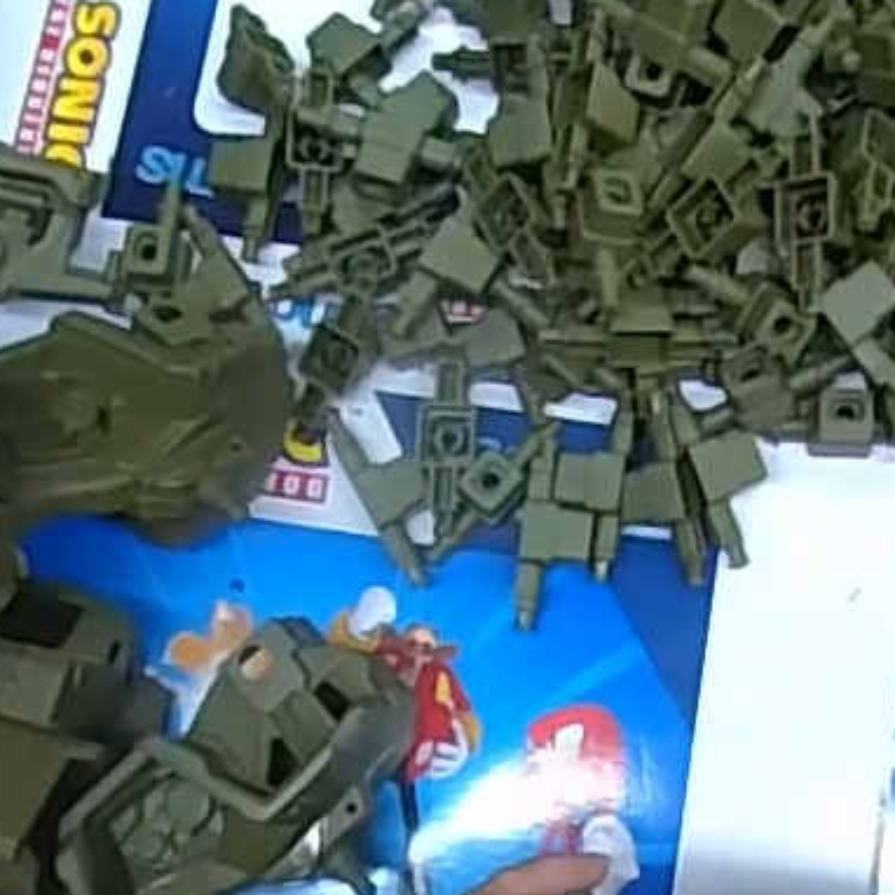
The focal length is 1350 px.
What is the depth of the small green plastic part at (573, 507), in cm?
47.8
